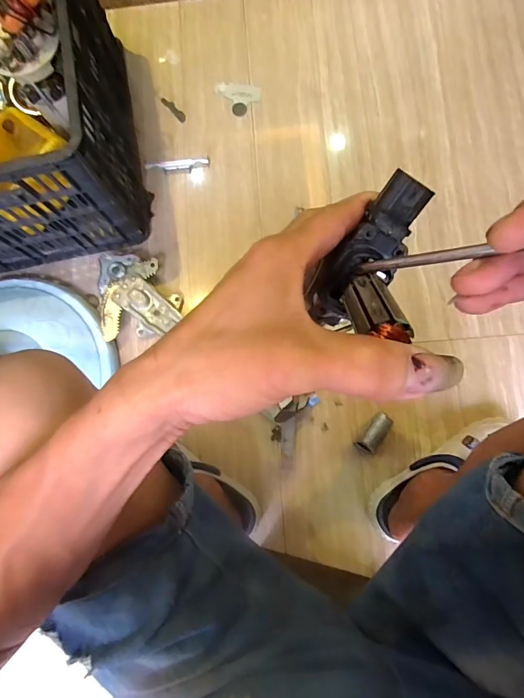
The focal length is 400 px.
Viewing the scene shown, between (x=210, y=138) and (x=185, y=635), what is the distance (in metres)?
0.815

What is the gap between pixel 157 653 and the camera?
30.0 centimetres

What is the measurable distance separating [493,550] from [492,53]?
924 millimetres

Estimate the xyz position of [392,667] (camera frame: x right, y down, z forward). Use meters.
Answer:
(0.109, 0.267, 0.334)

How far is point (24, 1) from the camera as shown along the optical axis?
537 mm

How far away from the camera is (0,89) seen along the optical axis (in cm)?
75.4

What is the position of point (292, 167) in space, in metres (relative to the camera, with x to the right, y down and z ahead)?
(0.059, -0.356, 0.780)

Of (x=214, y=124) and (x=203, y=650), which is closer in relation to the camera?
(x=203, y=650)

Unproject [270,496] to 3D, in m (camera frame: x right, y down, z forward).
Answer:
(0.015, 0.256, 0.690)

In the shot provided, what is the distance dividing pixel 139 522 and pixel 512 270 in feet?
0.990

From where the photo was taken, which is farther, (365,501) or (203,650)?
(365,501)

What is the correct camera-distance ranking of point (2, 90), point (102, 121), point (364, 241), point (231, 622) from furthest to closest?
1. point (2, 90)
2. point (102, 121)
3. point (231, 622)
4. point (364, 241)

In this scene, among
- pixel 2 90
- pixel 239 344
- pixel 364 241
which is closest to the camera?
pixel 239 344

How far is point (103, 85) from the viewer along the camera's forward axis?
0.682 metres

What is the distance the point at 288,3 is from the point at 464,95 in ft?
1.354

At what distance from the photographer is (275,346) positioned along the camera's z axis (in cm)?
15.4

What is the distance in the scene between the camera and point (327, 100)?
0.794 m

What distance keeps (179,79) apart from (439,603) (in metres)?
0.971

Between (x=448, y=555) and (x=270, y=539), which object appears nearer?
(x=448, y=555)

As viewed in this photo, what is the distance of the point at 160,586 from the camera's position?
30.1 centimetres

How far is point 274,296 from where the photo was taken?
0.569 ft

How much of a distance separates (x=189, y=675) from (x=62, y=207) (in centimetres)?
63.0

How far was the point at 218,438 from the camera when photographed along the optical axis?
71.2 centimetres
